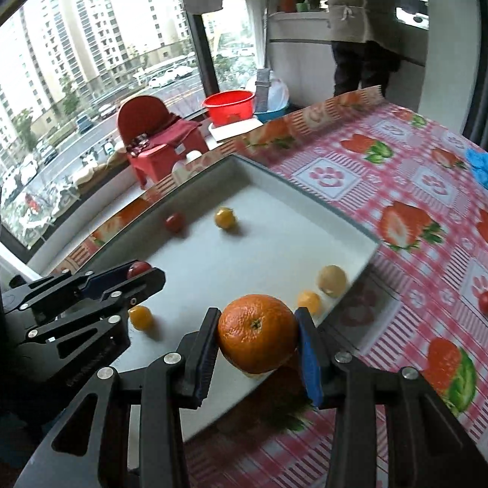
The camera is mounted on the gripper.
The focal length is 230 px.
Which way should I push the tangerine near (257, 329) to get it farther from the red cherry tomato near (140, 266): left or right, from the camera's view? -> right
First claim: the red cherry tomato near (140, 266) is not nearer the camera than the tangerine near (257, 329). Second claim: the tangerine near (257, 329) is not nearer the camera than the red cherry tomato near (140, 266). Which is mistaken, the second claim or the first claim? -> the second claim
Hit the red cherry tomato near (140, 266) sideways toward the farthest side edge of the frame. Which way is that, right or left? -> right
